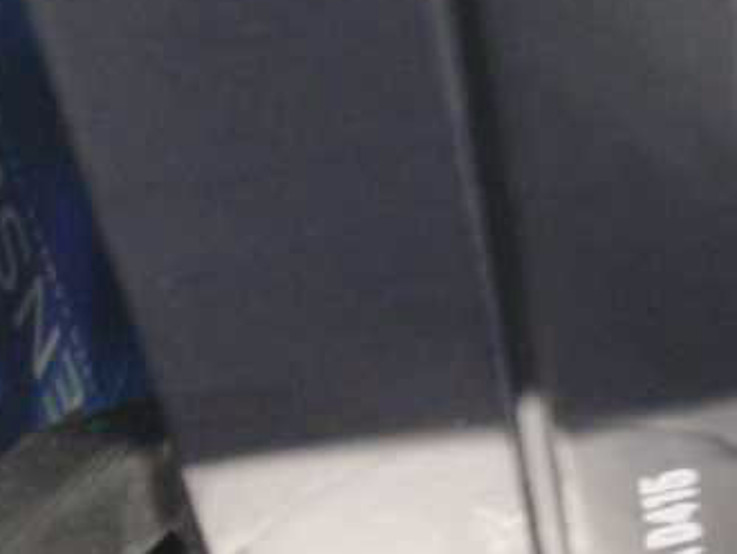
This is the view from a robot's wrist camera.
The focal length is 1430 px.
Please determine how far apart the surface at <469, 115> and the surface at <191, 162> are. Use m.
Straight line: 0.023 m.

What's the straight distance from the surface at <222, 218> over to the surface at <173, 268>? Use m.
approx 0.006 m

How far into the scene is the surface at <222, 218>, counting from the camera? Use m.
0.119 m.

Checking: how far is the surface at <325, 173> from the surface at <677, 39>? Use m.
It comes to 0.030 m.

